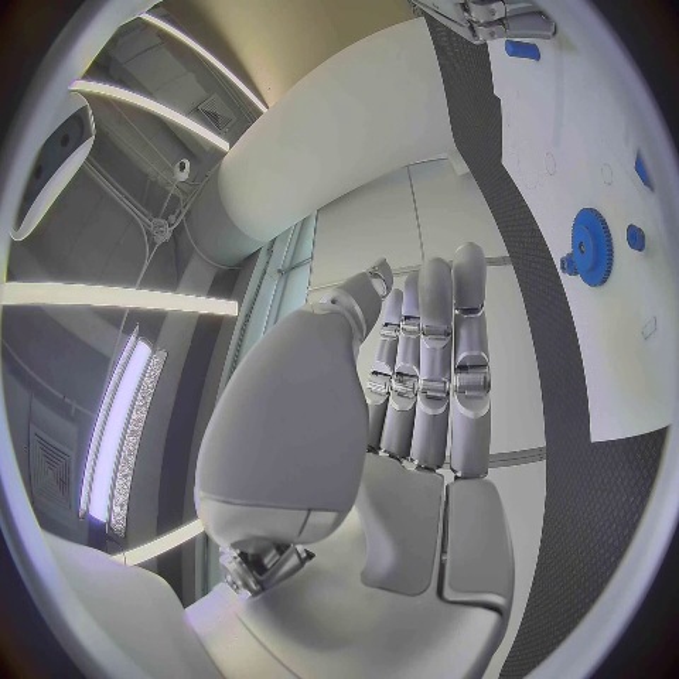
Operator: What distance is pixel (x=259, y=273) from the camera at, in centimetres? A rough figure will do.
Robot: Somewhere near 172 cm.
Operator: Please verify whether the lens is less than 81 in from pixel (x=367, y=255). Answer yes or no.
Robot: yes
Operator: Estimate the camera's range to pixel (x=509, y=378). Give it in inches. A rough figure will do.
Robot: 30 in from the camera.
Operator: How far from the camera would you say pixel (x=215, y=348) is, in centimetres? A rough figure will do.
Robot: Estimated at 145 cm.
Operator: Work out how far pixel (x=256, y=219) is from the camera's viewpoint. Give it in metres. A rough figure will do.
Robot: Pixel (x=256, y=219) sits about 1.37 m away.
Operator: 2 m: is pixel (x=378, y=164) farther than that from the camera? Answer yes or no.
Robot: no
